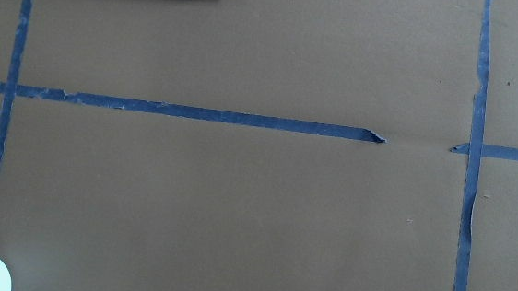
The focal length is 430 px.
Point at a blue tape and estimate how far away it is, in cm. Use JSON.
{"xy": [160, 108], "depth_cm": 35.8}
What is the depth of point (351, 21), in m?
0.36
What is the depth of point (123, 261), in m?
0.35
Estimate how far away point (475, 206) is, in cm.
34.3
